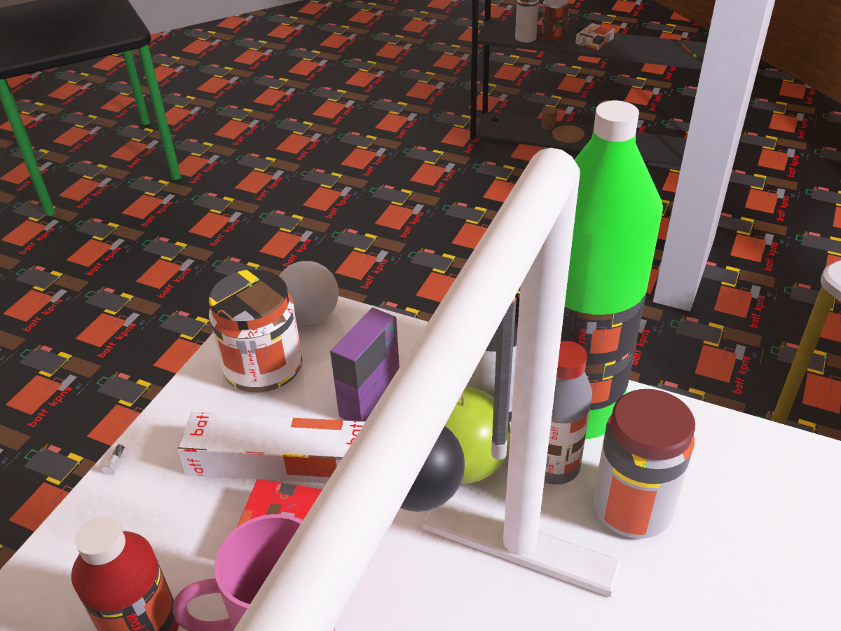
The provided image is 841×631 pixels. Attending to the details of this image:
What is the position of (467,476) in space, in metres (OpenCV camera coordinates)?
(0.040, 0.134, 0.724)

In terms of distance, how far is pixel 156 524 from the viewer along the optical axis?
0.738m

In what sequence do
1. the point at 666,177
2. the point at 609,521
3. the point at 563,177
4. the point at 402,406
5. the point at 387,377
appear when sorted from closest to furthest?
1. the point at 402,406
2. the point at 563,177
3. the point at 609,521
4. the point at 387,377
5. the point at 666,177

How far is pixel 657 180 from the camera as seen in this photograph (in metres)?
2.595

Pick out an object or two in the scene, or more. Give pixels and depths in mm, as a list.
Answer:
- bottle (120, 579): 591 mm

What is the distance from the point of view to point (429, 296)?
2234 millimetres

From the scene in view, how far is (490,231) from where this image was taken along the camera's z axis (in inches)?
16.10

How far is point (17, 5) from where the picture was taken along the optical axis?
2534 mm

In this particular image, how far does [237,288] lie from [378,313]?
13.5 centimetres

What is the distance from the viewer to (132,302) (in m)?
2.246

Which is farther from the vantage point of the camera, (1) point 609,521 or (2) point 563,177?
(1) point 609,521

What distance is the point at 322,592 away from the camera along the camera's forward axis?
27.3cm

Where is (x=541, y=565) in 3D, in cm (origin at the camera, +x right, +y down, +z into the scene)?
(9.6, 19.8, 68.8)

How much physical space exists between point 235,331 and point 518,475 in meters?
0.308

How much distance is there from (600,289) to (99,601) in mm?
425

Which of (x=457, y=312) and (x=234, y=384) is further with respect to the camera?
(x=234, y=384)

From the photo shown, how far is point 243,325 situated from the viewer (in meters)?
0.784

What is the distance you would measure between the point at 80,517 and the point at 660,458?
486 mm
